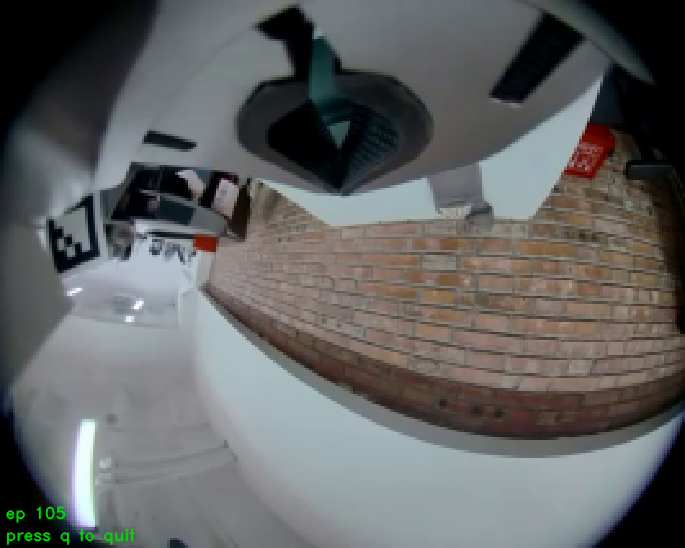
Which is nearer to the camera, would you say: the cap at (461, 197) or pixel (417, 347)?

That's the cap at (461, 197).

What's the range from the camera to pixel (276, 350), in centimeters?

Roughly 78.1 centimetres.

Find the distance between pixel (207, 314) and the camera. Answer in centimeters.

Estimated at 150.1 centimetres.

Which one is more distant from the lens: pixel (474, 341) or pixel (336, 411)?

That's pixel (336, 411).

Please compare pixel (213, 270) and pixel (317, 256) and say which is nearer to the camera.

Pixel (317, 256) is closest.

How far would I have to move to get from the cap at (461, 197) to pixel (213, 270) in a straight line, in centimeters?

Just about 283.5 centimetres.

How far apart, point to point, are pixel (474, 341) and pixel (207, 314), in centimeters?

roughly 225.4 centimetres

